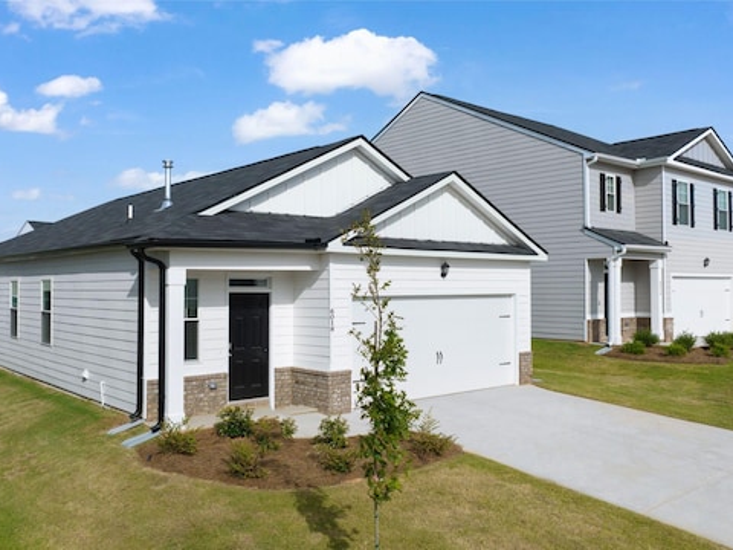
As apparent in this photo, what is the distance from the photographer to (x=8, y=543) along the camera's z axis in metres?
7.72

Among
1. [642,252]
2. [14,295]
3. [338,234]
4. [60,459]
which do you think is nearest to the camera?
[60,459]

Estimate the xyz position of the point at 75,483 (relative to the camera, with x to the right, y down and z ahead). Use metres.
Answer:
(-4.14, 2.97, 9.12)

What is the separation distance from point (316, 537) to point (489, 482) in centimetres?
277

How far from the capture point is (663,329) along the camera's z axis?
22.7 meters

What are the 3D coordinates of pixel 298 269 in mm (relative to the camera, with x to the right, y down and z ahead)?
(-1308, -105, 12186)

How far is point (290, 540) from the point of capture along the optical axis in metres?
7.02

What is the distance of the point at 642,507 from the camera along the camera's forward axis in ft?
26.0

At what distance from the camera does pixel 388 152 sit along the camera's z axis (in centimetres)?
2790

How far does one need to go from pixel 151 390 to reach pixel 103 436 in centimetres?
106

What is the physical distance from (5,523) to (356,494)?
4.55m

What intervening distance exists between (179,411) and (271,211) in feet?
15.8

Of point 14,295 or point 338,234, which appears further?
point 14,295

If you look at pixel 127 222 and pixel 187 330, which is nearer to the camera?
pixel 187 330

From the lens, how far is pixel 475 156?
80.2 ft

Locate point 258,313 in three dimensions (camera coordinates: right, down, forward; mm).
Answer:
(-2139, 775, 12594)

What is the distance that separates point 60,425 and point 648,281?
19.8 meters

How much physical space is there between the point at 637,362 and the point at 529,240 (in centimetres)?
650

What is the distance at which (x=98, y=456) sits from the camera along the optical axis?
32.4 ft

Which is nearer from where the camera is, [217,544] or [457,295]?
[217,544]

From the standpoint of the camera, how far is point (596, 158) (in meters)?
20.9

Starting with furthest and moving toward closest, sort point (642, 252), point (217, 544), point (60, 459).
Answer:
point (642, 252) → point (60, 459) → point (217, 544)

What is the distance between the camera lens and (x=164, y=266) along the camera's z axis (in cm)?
1078
